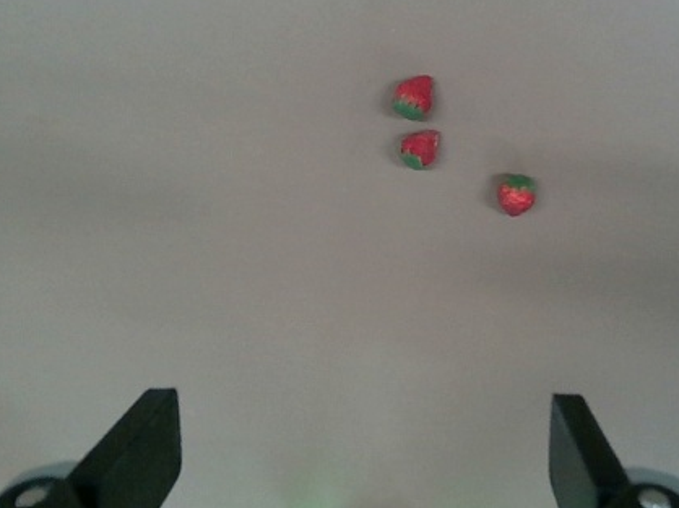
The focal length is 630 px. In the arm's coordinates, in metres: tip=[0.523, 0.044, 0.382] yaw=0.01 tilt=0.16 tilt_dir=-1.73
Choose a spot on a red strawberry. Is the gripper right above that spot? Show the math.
Red strawberry: pixel (413, 96)
Going straight down, the gripper lands at: (406, 123)
Gap right in the image ≈ 0.007 m
Gap up in the image ≈ 0.026 m
Image right, in the arm's axes = (cos(yaw), sin(yaw)) = (cos(0.01), sin(0.01)) = (1.000, 0.010)
Image up, in the arm's axes = (-sin(yaw), cos(yaw)) = (-0.010, 1.000)
Move = gap right × image right + gap up × image up = 0.007 × (1.000, 0.010) + 0.026 × (-0.010, 1.000) = (0.007, 0.026) m
Target = tip + move = (0.523, 0.044) + (0.007, 0.026) = (0.530, 0.070) m
Length of the move = √(0.007² + 0.026²) = 0.027 m
Lined up (within 0.02 m)? 0.027 ≥ 0.02, so no
